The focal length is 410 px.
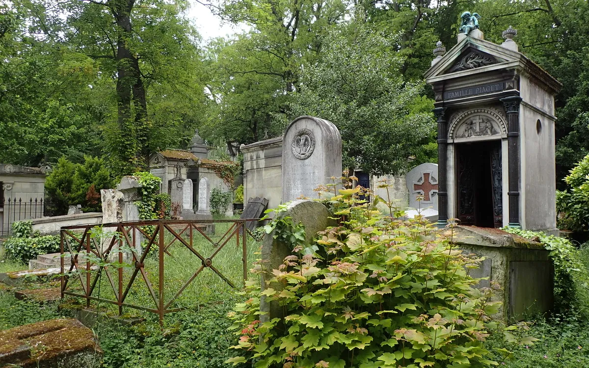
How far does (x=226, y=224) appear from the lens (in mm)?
17188

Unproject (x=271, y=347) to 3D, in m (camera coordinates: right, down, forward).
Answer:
(-0.16, 1.15, 2.91)

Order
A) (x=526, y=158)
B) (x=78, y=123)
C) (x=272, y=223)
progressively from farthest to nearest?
(x=78, y=123) > (x=526, y=158) > (x=272, y=223)

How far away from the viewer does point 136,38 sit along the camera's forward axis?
13.9 m

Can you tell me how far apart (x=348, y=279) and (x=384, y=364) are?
561mm

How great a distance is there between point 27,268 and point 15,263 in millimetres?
590

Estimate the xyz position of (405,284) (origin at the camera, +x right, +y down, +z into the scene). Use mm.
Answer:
(752, 685, 2807)

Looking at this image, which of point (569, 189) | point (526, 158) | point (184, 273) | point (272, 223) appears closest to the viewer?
point (272, 223)

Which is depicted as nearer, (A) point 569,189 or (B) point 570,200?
(B) point 570,200

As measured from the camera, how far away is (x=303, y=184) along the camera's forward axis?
841 cm

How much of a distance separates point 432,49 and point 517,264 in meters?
19.5

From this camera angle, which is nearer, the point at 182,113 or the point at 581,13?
the point at 581,13

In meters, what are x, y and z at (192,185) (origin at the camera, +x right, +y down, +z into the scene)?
(-4.35, 0.05, 17.64)

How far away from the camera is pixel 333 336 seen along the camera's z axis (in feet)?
8.58

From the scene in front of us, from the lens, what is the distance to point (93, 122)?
76.2ft

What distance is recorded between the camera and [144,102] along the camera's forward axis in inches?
567

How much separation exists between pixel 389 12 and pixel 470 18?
555 inches

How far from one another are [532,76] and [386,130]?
4861 mm

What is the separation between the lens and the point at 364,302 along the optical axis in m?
2.84

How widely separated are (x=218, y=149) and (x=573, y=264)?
25.9 metres

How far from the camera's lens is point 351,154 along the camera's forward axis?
12992mm

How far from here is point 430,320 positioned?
2.58 m

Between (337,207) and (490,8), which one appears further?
(490,8)
